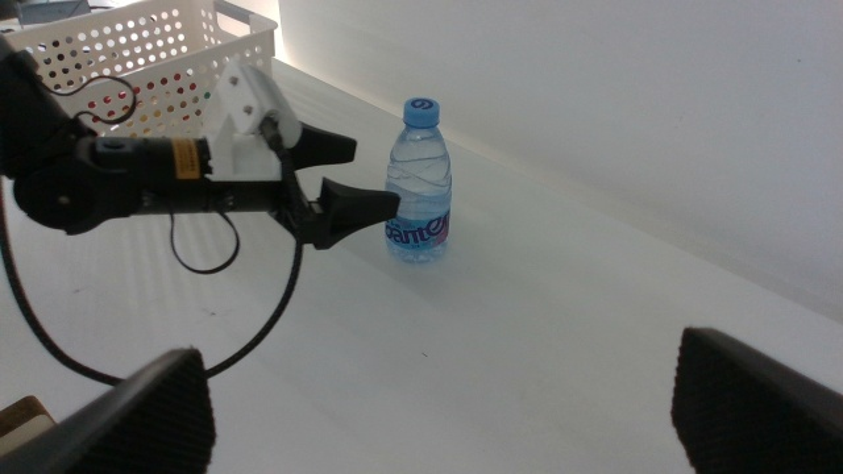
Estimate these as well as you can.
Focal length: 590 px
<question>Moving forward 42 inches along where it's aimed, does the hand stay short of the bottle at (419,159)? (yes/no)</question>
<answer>No.</answer>
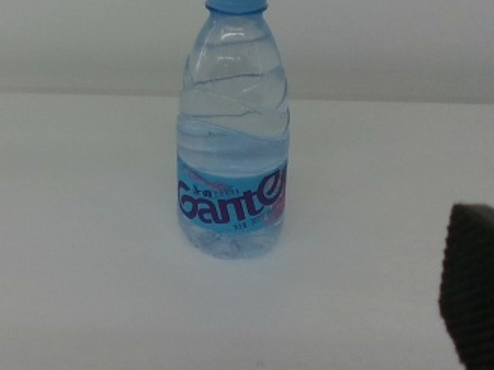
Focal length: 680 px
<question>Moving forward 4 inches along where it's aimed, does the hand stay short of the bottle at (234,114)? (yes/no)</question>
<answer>Yes.</answer>
